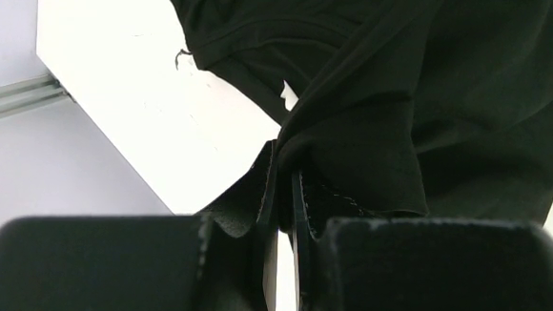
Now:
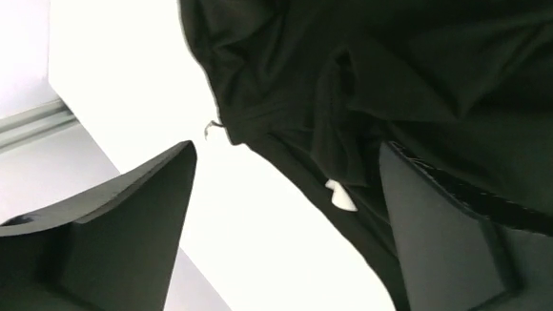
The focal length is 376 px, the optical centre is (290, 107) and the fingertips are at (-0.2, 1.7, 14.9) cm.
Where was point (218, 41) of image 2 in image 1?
out of view
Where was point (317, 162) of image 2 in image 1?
[273, 77]
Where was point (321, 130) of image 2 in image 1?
[274, 45]
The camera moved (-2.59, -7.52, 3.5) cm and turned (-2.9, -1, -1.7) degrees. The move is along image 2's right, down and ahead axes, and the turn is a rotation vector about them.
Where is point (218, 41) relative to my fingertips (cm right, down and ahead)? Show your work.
Match in image 1: out of view, so can't triangulate
Depth ≈ 22.9 cm
Right of the camera = (x - centre x) * depth / focal length = (218 - 290) * 22.9 / 376 = -4.4 cm
Down from the camera = (y - centre y) * depth / focal length = (41 - 107) * 22.9 / 376 = -4.0 cm
Offset = (right, down, depth) - fingertips = (-4.4, -4.0, 22.9) - (-0.2, 1.7, 14.9) = (-4.2, -5.7, 8.0) cm
Is that point where the fingertips would close? no
